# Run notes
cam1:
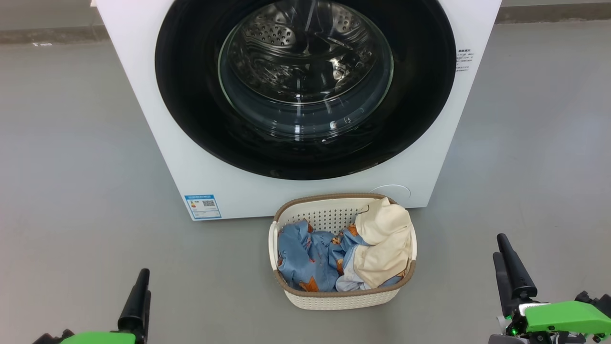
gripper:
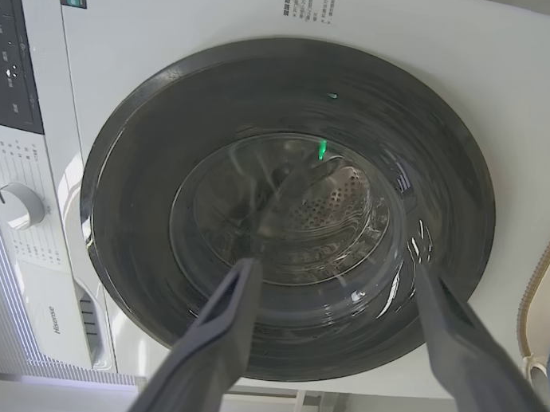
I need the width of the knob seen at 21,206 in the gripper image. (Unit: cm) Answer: Looks like 5.0cm.
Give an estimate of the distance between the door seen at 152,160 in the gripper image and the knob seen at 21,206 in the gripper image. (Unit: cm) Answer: Somewhere around 18.5cm.
